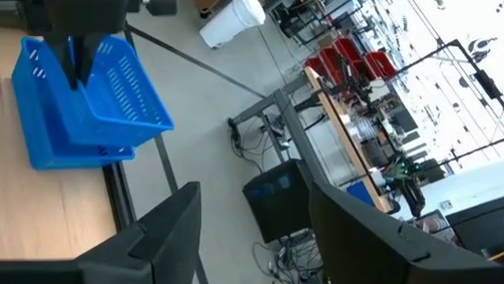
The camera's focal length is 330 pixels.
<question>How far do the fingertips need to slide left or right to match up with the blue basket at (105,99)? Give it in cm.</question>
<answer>left 16.5cm</answer>
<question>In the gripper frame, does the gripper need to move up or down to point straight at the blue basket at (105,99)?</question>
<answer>down</answer>
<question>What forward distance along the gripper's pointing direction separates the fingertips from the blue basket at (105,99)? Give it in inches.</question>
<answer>12.6in</answer>
